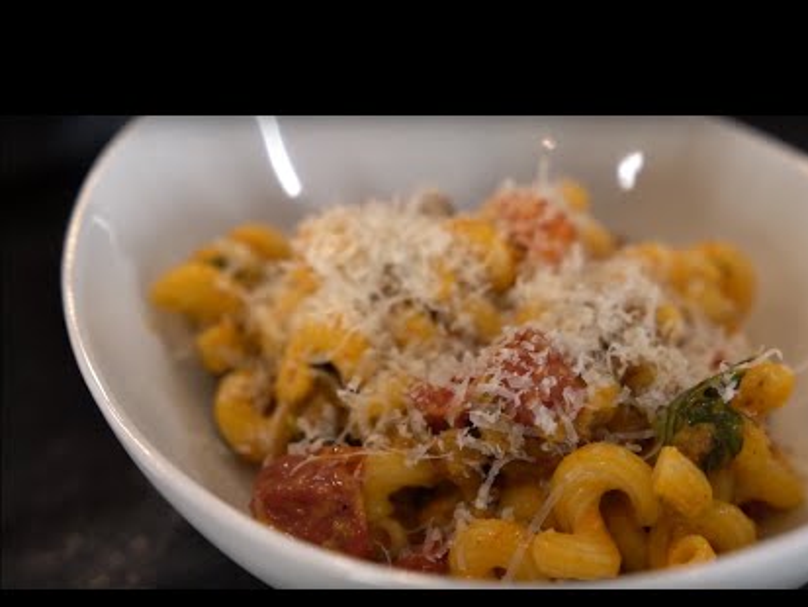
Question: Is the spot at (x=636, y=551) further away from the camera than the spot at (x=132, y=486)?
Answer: Nope.

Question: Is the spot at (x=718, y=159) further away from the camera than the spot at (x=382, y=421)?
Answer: Yep.

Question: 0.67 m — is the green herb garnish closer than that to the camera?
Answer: Yep.

